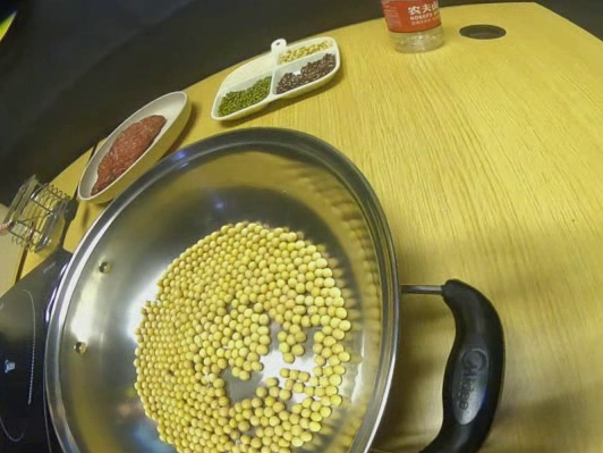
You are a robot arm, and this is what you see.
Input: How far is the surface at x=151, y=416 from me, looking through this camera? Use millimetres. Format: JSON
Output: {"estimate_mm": 218}
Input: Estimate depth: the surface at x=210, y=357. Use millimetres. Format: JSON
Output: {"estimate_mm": 219}
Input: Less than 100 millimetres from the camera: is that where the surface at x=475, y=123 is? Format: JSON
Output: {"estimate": false}
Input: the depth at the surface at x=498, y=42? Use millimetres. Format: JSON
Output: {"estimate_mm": 323}
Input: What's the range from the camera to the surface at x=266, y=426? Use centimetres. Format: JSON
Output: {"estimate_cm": 17.6}
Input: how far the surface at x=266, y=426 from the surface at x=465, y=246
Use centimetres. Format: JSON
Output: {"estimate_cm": 16.6}
